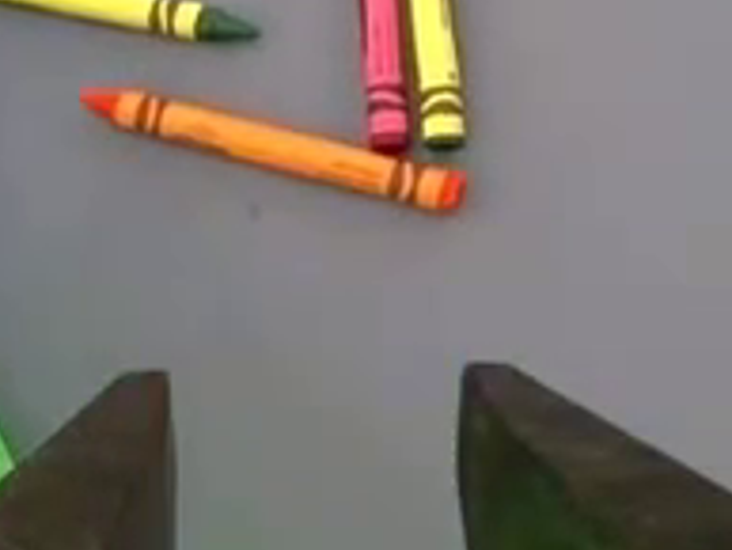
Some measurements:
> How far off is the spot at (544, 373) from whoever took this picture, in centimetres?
About 25.7 centimetres.
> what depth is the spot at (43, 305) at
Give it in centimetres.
About 28.0 centimetres.
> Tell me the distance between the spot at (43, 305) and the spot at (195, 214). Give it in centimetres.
About 4.2 centimetres.
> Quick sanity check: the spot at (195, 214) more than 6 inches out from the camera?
Yes.
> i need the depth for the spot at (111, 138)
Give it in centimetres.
About 28.4 centimetres.
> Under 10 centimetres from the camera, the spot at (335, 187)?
No.
